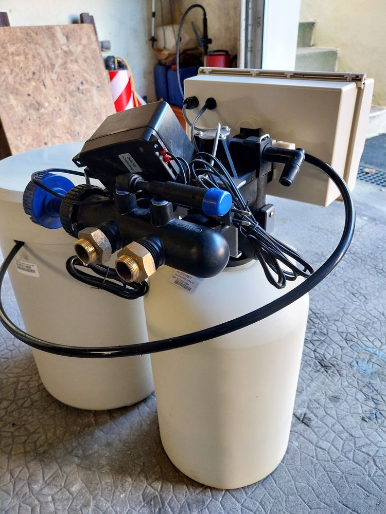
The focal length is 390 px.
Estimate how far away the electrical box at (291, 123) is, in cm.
58.0
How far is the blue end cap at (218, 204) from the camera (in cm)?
36.3
